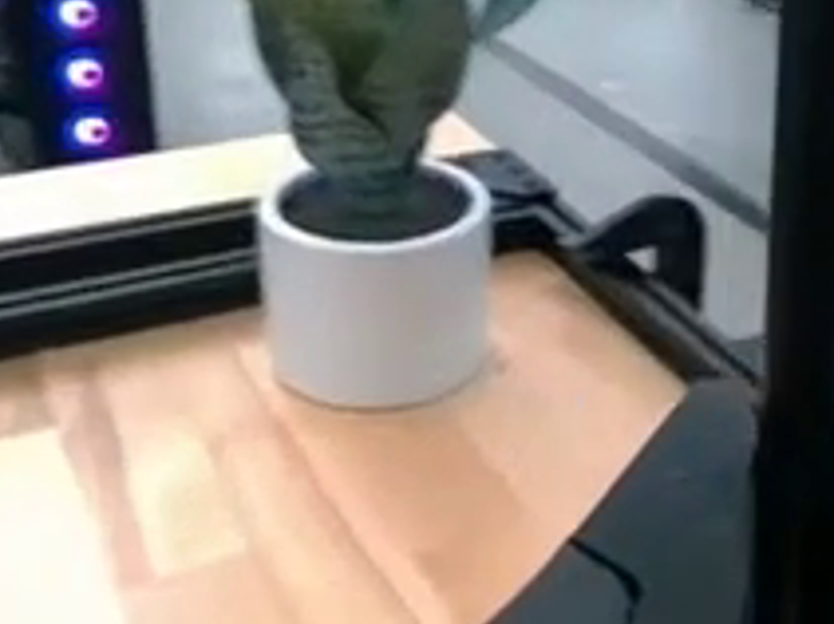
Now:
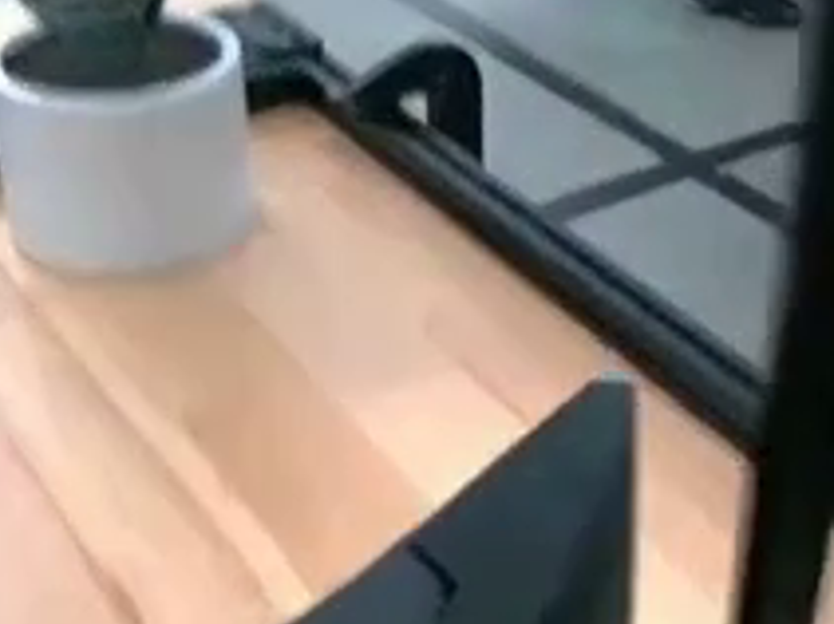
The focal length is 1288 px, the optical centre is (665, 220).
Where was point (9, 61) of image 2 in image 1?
[284, 203]
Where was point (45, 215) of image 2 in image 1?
[303, 348]
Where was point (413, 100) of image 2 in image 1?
[641, 252]
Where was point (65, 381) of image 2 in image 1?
[313, 507]
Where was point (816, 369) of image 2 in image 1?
on the gripper
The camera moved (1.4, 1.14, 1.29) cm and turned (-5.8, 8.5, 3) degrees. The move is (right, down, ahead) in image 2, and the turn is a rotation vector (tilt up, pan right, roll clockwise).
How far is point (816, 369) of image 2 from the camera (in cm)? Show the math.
Same point in image 1: it moves with the camera, so can't triangulate
Depth by eye ≈ 8.1 cm
